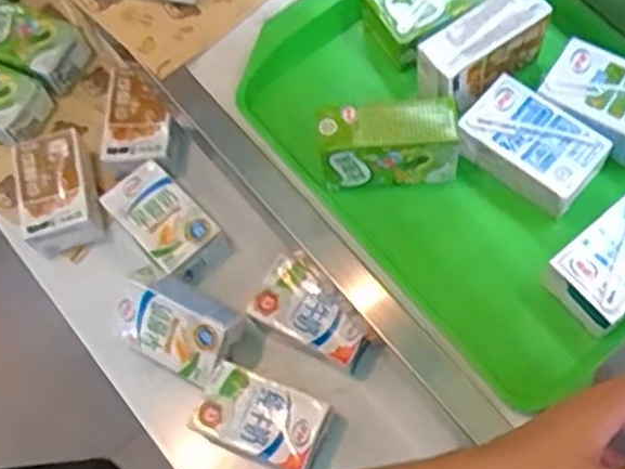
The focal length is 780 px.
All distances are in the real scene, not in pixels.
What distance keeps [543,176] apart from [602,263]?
0.084 metres

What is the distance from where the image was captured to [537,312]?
1.997 feet

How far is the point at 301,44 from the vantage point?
0.705 meters

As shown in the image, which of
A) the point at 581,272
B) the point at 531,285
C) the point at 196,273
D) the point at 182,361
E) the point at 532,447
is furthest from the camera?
the point at 196,273

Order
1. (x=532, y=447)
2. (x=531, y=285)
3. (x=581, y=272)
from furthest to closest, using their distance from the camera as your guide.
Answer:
(x=531, y=285), (x=581, y=272), (x=532, y=447)

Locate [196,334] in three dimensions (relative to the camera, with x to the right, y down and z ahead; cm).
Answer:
(-9.9, 8.6, 67.6)

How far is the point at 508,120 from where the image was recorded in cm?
61.3

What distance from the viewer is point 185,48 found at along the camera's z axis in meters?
0.712

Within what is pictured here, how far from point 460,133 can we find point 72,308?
0.386m

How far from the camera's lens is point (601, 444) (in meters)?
0.429

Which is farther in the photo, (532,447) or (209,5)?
(209,5)

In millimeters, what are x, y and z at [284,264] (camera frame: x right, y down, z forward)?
(-25, 28, 704)

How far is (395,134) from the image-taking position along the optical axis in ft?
1.933

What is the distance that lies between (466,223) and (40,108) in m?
0.465

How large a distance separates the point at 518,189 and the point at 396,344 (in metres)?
0.180

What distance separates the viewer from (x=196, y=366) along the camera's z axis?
0.678 metres

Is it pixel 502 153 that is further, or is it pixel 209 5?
pixel 209 5

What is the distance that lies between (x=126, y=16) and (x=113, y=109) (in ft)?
0.316

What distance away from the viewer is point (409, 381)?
0.694 meters

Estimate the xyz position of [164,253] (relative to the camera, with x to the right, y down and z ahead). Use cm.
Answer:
(-13.6, 1.8, 73.0)

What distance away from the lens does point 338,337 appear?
2.214 ft

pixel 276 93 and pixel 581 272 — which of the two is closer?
pixel 581 272

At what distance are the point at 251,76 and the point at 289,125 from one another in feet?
0.174
